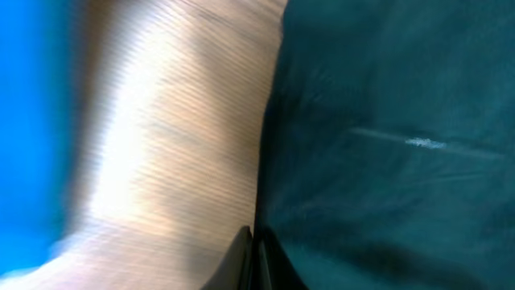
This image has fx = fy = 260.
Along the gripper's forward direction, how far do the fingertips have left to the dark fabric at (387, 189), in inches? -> Approx. 2.1 inches.
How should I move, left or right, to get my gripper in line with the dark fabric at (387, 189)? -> Right, judging by the image.
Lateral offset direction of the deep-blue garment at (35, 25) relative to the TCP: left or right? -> Pretty sure it's left.
